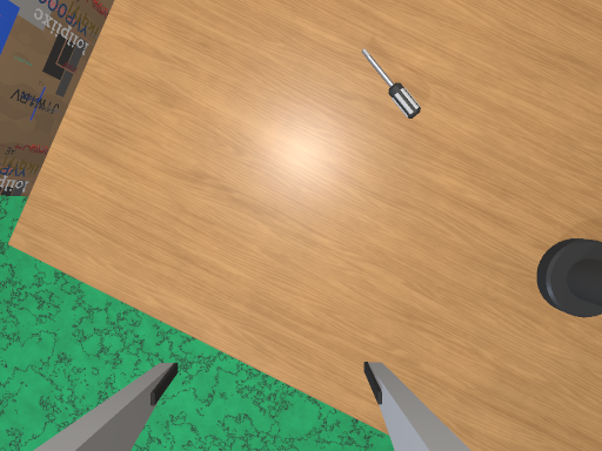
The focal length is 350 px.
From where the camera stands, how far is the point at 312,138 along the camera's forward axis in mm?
414

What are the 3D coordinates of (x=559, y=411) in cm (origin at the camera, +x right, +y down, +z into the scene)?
(31.4, 22.7, 42.1)

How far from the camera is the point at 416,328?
42.2 cm

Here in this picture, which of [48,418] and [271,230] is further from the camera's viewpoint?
[48,418]

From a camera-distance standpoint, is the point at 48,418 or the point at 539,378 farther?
the point at 48,418

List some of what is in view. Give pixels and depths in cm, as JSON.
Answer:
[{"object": "screwdriver", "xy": [396, 91], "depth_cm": 39.1}]

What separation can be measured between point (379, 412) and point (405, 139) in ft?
1.104

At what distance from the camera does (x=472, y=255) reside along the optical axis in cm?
41.4

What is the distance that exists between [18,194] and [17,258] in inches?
24.23

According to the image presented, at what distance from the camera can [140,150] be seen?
0.422 metres

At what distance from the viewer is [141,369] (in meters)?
1.097

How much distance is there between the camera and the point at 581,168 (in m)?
0.404

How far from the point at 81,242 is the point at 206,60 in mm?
272

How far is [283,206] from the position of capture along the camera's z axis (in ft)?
1.376

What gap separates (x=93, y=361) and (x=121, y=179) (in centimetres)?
94.4

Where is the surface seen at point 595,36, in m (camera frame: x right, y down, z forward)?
(0.337, -0.216, 0.396)

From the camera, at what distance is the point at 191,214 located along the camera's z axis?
0.424 m
